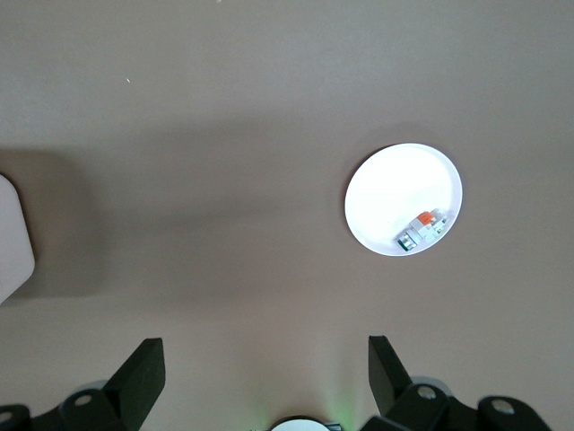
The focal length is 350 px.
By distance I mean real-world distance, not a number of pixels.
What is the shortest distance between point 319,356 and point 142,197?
0.434 metres

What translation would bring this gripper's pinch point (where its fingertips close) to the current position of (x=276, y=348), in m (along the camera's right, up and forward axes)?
(-0.013, -0.189, 0.491)

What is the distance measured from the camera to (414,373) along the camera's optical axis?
0.685 metres

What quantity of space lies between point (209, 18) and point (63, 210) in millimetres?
371

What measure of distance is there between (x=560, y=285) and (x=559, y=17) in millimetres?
446

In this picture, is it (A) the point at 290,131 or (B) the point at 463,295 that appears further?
(B) the point at 463,295

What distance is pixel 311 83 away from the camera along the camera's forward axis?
1.638ft

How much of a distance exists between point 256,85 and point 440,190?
32.9 centimetres

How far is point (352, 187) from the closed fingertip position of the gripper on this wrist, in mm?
405

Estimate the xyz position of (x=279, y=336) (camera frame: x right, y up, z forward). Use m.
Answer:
(-0.018, -0.222, 0.645)

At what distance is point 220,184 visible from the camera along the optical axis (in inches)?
21.42

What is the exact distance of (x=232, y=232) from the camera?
57.2 centimetres

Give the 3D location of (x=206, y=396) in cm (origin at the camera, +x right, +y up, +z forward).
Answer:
(-16.5, -35.9, 69.0)

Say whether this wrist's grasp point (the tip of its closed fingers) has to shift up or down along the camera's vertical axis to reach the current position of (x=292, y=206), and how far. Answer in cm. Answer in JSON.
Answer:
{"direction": "up", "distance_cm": 7.6}

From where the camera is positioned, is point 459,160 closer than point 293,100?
No

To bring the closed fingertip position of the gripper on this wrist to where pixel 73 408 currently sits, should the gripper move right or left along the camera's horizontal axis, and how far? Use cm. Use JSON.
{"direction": "left", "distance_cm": 5.2}

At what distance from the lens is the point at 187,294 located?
2.000ft

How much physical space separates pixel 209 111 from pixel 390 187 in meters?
0.300

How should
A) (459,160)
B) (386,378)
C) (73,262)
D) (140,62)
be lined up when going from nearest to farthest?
1. (386,378)
2. (140,62)
3. (459,160)
4. (73,262)

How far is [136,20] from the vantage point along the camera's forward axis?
46.4cm

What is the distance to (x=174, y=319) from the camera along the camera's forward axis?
2.053 ft

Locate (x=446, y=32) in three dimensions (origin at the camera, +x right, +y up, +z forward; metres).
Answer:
(0.220, 0.258, 0.481)

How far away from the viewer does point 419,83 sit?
0.503 metres

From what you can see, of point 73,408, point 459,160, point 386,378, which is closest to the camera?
point 73,408

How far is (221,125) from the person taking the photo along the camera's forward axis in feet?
1.689

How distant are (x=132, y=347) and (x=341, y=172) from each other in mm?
499

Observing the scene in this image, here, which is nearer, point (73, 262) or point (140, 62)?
point (140, 62)
